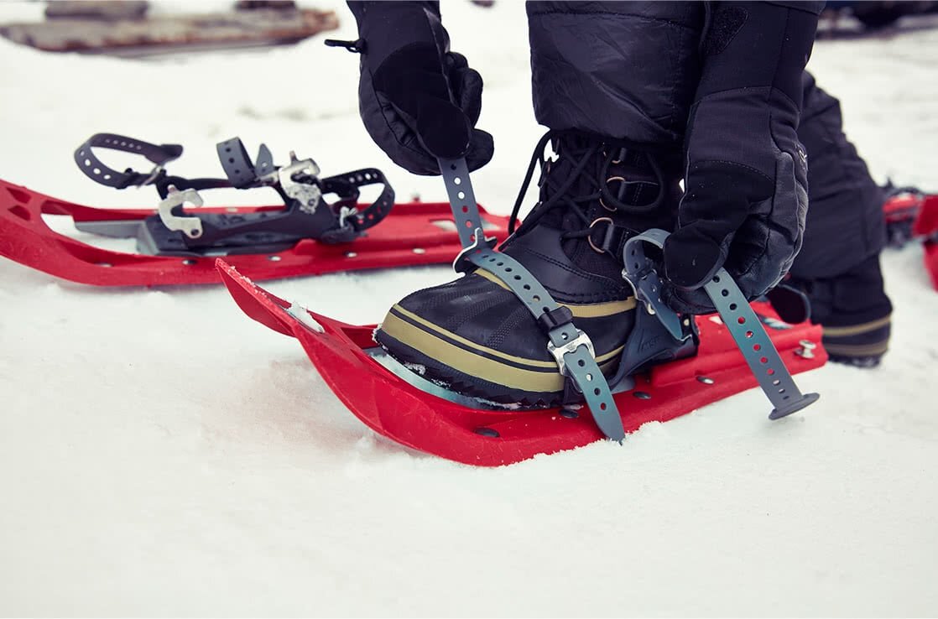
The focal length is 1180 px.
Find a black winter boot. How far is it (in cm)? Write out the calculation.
Position in the image: (566, 267)
Edges: (443, 382), (659, 172)
Span in pixels = √((659 − 443)² + (382 − 172)²) = 301 px
Physical span ≈ 24.0 cm
Depth = focal length × physical span ÷ span in pixels = 1180 × 24.0 ÷ 301 = 94.1 cm
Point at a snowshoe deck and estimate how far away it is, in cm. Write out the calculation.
Position in the image: (508, 429)
Edges: (237, 302), (823, 363)
Span in pixels = √((823 − 237)² + (363 − 302)²) = 589 px
Physical span ≈ 44.0 cm
Depth = focal length × physical span ÷ span in pixels = 1180 × 44.0 ÷ 589 = 88.1 cm
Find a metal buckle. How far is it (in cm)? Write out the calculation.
Position in the image: (300, 189)
Edges: (290, 151), (312, 213)
Span in pixels = √((312 − 290)² + (213 − 151)²) = 66 px
Physical span ≈ 6.7 cm
Depth = focal length × physical span ÷ span in pixels = 1180 × 6.7 ÷ 66 = 119.8 cm
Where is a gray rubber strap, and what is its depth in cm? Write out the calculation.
Position in the image: (534, 300)
Edges: (439, 159), (625, 435)
Span in pixels = √((625 − 439)² + (435 − 159)²) = 333 px
Physical span ≈ 25.6 cm
Depth = focal length × physical span ÷ span in pixels = 1180 × 25.6 ÷ 333 = 90.7 cm
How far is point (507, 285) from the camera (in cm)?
91.9
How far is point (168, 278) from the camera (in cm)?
110.4
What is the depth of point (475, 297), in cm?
90.8
